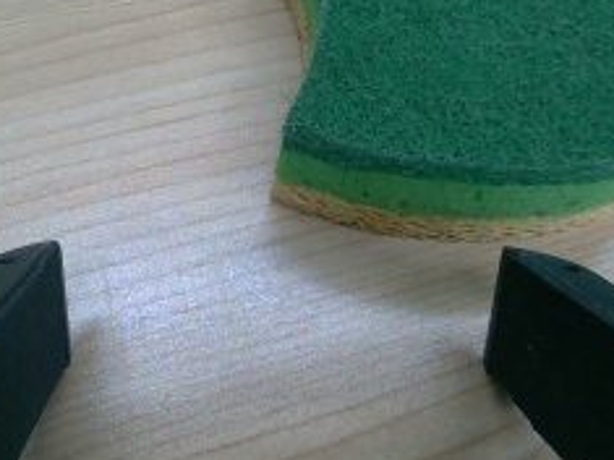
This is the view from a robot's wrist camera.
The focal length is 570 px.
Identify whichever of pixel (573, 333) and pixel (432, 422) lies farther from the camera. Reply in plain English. I'd go with pixel (432, 422).
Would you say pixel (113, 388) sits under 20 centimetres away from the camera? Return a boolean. true
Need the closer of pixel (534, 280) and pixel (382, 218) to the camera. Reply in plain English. Pixel (534, 280), by the look of it.
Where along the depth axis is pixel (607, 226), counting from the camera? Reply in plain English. It's roughly 13.0 centimetres from the lens.
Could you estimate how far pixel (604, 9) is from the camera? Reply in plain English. Somewhere near 11.8 centimetres.
